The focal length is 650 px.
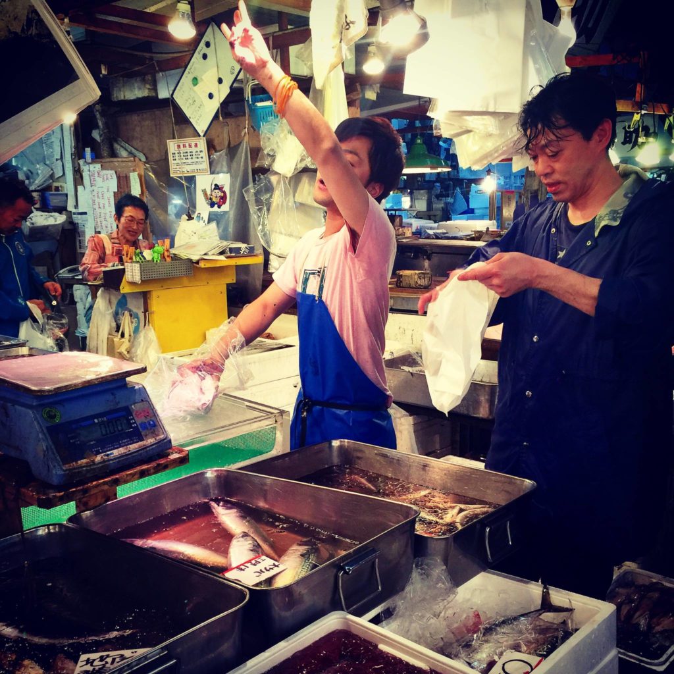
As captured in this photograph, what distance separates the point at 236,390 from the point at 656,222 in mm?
2045

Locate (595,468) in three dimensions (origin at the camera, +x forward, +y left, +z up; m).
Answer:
(2.38, -0.95, -0.48)

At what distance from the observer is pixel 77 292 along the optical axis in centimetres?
981

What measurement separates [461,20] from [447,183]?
73.5 ft

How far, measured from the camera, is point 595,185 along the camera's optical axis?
2.47 metres

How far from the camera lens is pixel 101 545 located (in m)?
1.64

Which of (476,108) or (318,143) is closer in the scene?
(318,143)

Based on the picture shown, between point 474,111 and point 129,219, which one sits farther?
point 129,219

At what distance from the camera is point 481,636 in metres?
1.68

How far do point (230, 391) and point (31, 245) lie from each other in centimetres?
860

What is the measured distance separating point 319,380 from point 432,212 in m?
22.7

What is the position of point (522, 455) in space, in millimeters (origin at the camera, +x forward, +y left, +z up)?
(2549, -729, -463)

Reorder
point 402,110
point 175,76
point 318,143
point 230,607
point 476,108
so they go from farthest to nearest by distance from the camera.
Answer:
point 402,110 > point 175,76 > point 476,108 > point 318,143 > point 230,607

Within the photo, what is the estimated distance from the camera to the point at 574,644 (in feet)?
4.85

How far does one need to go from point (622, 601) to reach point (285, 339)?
3.22 metres

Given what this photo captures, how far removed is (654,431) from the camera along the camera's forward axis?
94.0 inches

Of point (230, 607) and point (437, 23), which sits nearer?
point (230, 607)

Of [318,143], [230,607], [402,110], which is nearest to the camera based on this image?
[230,607]

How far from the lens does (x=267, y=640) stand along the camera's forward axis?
1.43 meters

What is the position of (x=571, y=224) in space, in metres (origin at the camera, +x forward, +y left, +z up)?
(2.54, -0.92, 0.44)

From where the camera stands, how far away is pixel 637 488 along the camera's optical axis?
7.80ft

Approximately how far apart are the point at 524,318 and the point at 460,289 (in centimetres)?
29

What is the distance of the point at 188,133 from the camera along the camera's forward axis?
927 cm
